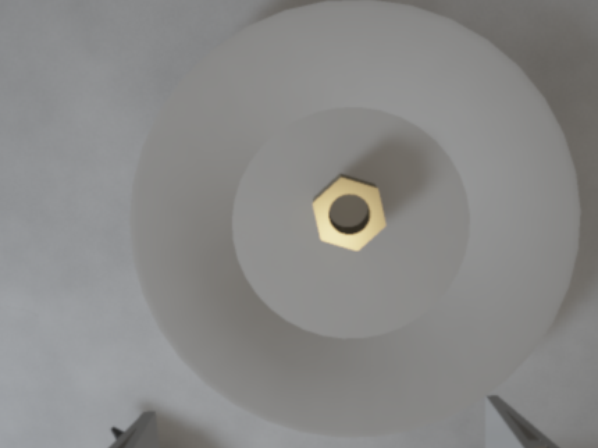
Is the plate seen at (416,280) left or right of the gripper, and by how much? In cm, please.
right: 4 centimeters
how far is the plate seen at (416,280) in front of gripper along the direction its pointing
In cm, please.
approx. 9 centimeters
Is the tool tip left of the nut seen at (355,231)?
yes
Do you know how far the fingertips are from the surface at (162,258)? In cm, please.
approx. 11 centimeters
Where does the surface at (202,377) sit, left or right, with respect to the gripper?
left
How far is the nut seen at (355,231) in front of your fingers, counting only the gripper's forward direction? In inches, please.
approx. 3 inches
